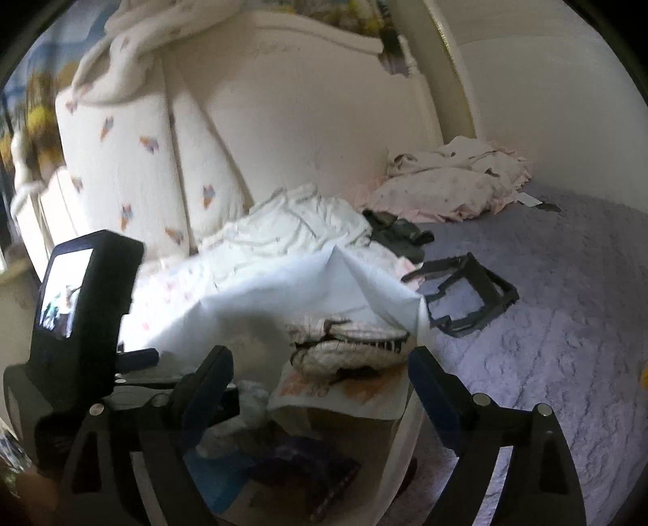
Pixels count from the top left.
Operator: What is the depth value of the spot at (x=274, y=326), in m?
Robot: 0.286m.
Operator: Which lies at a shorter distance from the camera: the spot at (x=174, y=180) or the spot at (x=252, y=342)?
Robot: The spot at (x=252, y=342).
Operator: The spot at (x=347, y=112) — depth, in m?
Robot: 0.635m.
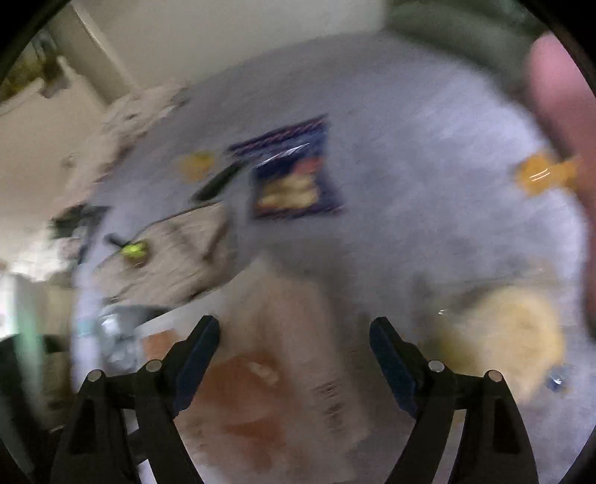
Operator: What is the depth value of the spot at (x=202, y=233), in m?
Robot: 0.153m.
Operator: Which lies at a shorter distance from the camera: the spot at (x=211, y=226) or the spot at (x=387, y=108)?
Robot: The spot at (x=211, y=226).
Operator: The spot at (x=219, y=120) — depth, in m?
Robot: 0.336m.
